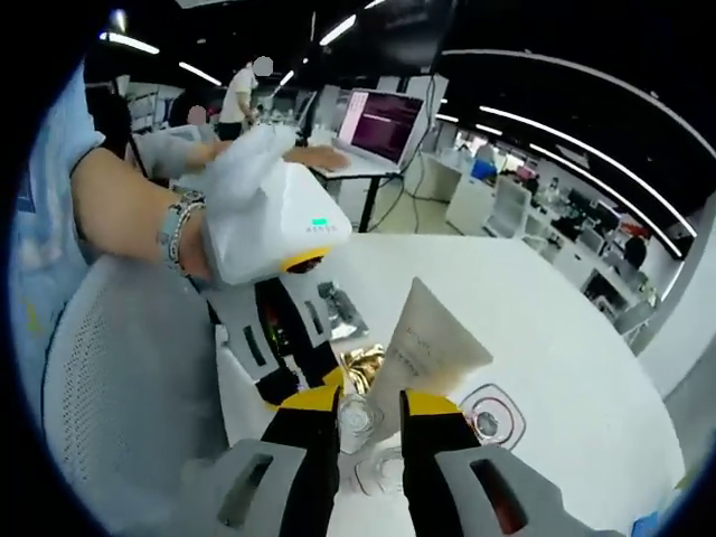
[request] I need the actual distance from point (215, 210) to point (346, 189), not the on-screen one. Reply in plain English.
[reply] Roughly 1.916m in a straight line.
[request] Next, the distance between point (247, 238) and point (523, 404). Reply in plain English.
[reply] Around 0.402m, point to point.
[request] Tell me how far into the scene point (244, 361) sits, measured from the camera. Reply in plain English.
[reply] 0.125m or so.
[request] How much distance separates the camera from point (355, 178)? Reply in plain English.
[reply] Roughly 0.559m from the viewpoint.
[request] Depth reading at point (215, 210)? Reply in plain English.
[reply] Depth: 0.091m.
[request] Point (321, 106) from point (244, 361), distance? Reply in plain English.
[reply] roughly 4.450m
[request] the depth at point (523, 404)? Reply in plain English.
[reply] The camera is 0.276m from point (523, 404).
